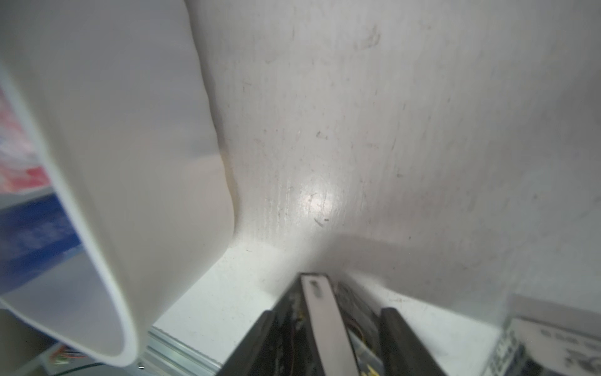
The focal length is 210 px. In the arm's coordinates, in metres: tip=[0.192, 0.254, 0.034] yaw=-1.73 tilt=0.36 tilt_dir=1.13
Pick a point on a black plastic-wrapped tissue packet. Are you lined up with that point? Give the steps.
Black plastic-wrapped tissue packet: pixel (320, 325)
Spot straight below the gripper: (320, 315)
Gap right in the image: about 0.005 m
Gap up in the image: about 0.015 m (measured parallel to the ground, though from here the point appears below the landing spot)
Image right, in the arm's axes = (cos(yaw), sin(yaw)) = (cos(-1.73), sin(-1.73)) = (-0.159, -0.987)
Image up, in the arm's axes = (-sin(yaw), cos(yaw)) = (0.987, -0.159)
Move = gap right * image right + gap up * image up = 0.005 * (-0.159, -0.987) + 0.015 * (0.987, -0.159) = (0.014, -0.007) m
Goal = tip + move = (0.192, 0.254) + (0.014, -0.007) = (0.206, 0.247) m
Distance to move = sqrt(0.014^2 + (-0.007)^2) = 0.016 m
Lined up (within 0.02 m)? 0.016 < 0.02, so yes
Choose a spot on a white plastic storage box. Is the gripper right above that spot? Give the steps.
White plastic storage box: pixel (137, 147)
Spot straight below the gripper: (320, 315)
Gap right in the image: about -0.054 m
Gap up in the image: about 0.070 m
Image right, in the arm's axes = (cos(yaw), sin(yaw)) = (cos(-1.73), sin(-1.73)) = (-0.159, -0.987)
Image up, in the arm's axes = (-sin(yaw), cos(yaw)) = (0.987, -0.159)
Move = gap right * image right + gap up * image up = -0.054 * (-0.159, -0.987) + 0.070 * (0.987, -0.159) = (0.078, 0.042) m
Goal = tip + move = (0.192, 0.254) + (0.078, 0.042) = (0.270, 0.296) m
Distance to move = sqrt(0.078^2 + 0.042^2) = 0.089 m
Lined up (within 0.02 m)? 0.089 >= 0.02, so no
